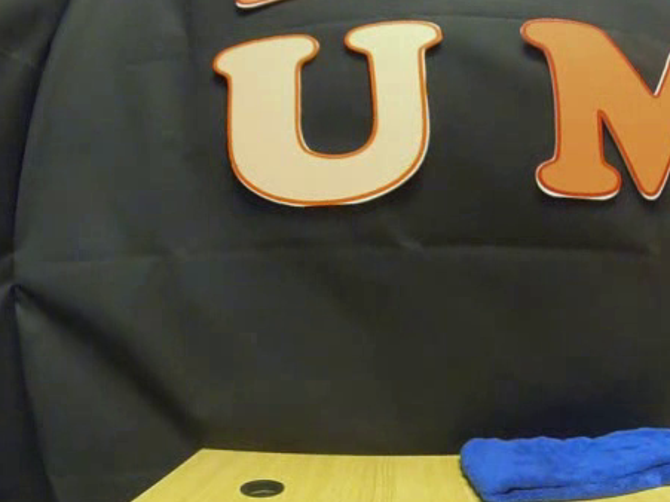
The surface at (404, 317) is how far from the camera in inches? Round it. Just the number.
25
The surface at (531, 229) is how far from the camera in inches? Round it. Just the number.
24
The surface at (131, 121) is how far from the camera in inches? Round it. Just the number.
27
